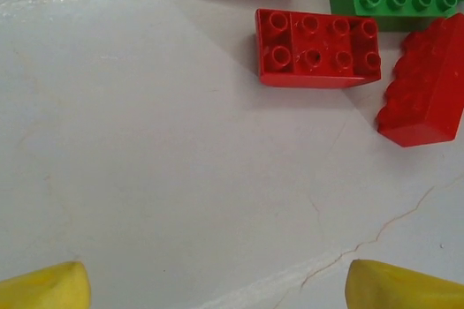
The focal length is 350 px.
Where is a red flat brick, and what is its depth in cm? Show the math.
Position in the image: (317, 48)
Edge pixels: (318, 14), (318, 87)
Apparent span = 87 - 14 = 73 px
Real span ≈ 3.5 cm
Distance from the camera = focal length * real span / apparent span = 350 * 3.5 / 73 = 16.8 cm
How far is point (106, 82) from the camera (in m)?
0.15
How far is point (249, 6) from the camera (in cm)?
17.7
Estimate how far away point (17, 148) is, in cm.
14.3
